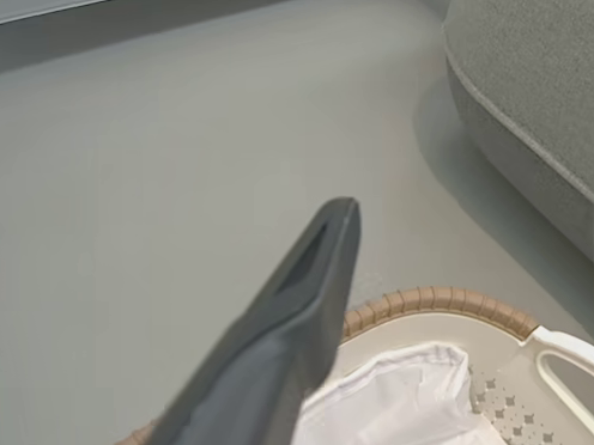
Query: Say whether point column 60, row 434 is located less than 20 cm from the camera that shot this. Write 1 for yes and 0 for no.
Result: 0
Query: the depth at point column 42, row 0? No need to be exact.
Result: 49 cm
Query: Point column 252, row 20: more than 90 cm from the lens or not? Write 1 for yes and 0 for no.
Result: 0
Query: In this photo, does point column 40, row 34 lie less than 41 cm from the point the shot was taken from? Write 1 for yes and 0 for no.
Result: 0
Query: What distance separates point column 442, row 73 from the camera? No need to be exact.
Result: 59 cm
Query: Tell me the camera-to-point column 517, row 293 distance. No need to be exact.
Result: 43 cm
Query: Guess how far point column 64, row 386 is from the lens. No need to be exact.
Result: 38 cm
